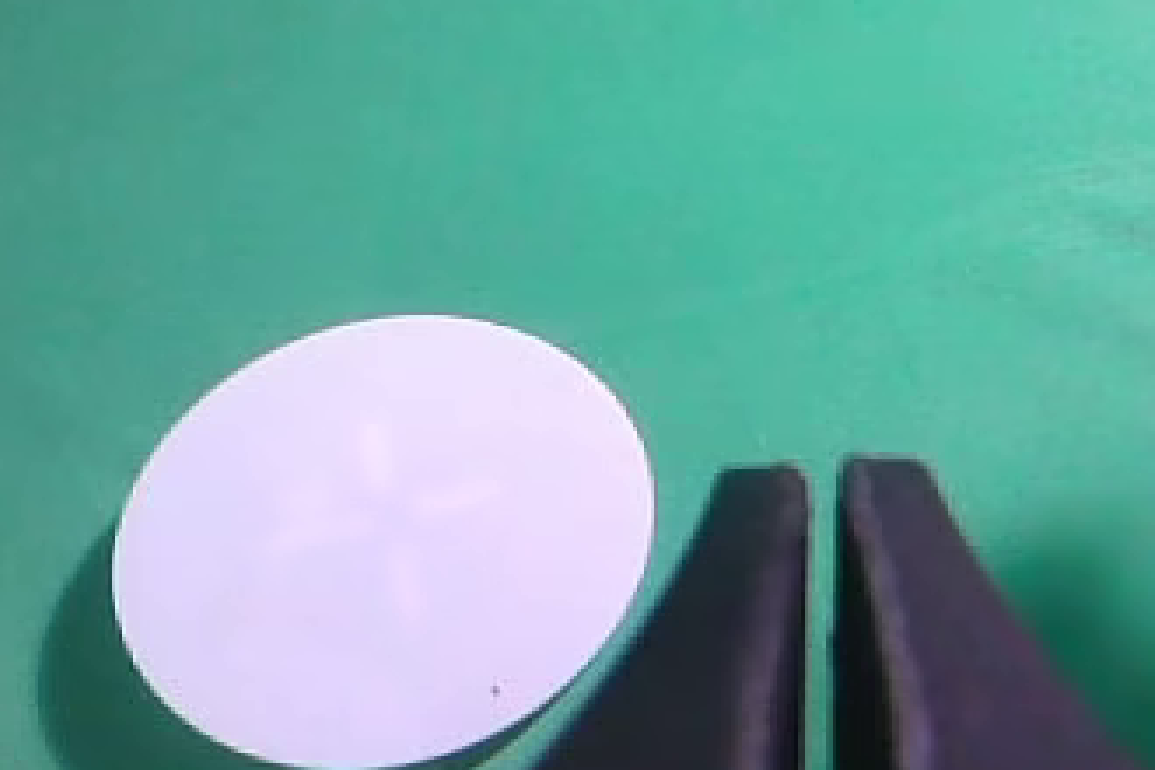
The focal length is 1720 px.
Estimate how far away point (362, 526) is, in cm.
38.9
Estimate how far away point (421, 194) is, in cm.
48.0
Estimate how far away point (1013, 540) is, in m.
0.376
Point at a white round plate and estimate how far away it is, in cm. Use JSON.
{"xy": [383, 540], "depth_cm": 38.6}
